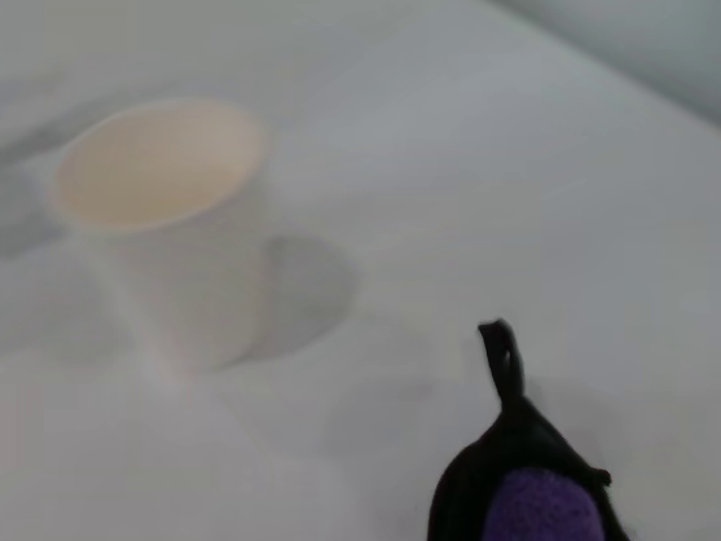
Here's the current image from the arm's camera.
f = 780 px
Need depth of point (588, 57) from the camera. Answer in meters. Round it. About 0.43 m.
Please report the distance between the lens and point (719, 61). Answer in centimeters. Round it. About 39 cm.
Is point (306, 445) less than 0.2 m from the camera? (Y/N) N.
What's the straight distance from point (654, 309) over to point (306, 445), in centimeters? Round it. About 14 cm.
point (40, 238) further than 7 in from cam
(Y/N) Y.
